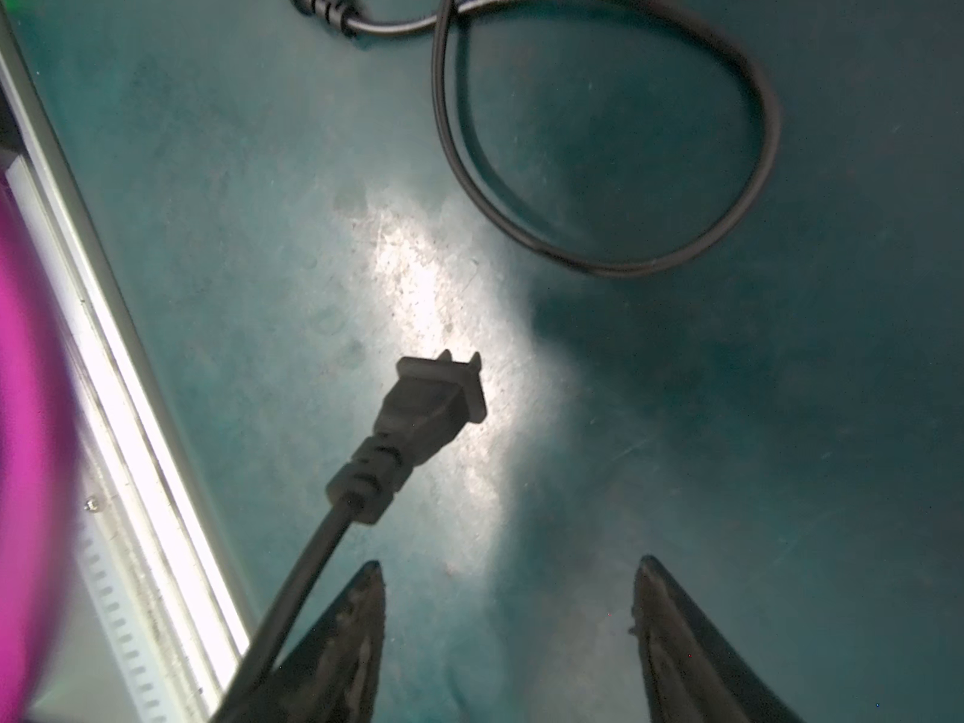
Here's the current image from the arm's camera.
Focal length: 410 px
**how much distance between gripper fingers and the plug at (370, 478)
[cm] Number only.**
3.9

